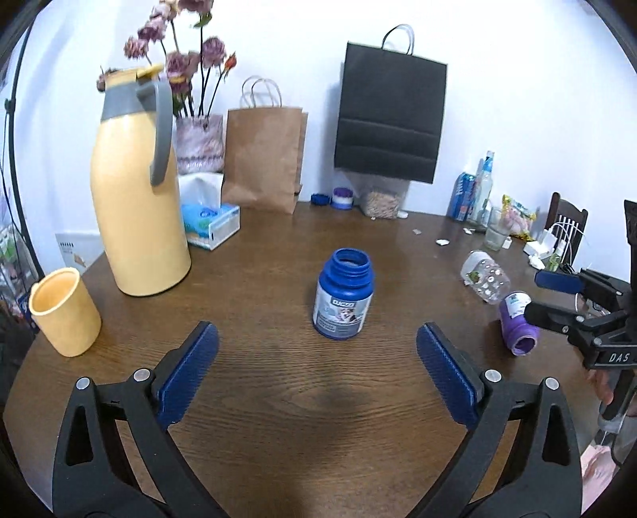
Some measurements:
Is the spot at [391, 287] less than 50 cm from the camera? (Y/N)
Y
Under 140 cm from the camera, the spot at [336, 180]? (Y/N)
Y
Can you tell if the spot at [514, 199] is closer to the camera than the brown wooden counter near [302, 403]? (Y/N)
N
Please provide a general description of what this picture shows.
The picture shows a brown wooden table holding a yellow pitcher, a yellow cup, paper bags, flowers in a vase, a tissue box and several bottles, with black and blue gripper jaws in the foreground.
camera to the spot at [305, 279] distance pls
37.9 cm
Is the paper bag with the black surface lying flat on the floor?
No, it is not.
